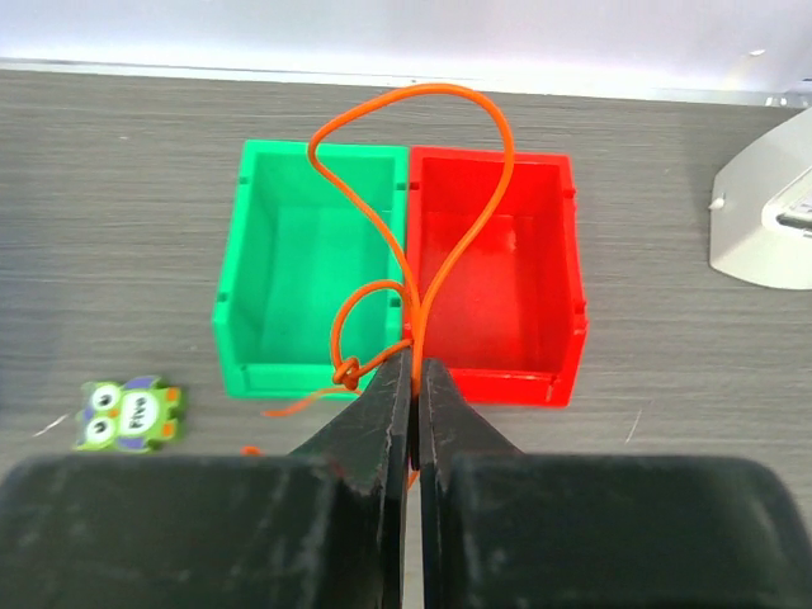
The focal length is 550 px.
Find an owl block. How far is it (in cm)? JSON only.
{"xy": [128, 418], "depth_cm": 38.7}
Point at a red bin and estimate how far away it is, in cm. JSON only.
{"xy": [506, 329], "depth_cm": 44.0}
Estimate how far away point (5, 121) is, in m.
0.494
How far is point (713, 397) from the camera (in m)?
0.428
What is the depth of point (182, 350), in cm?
42.5
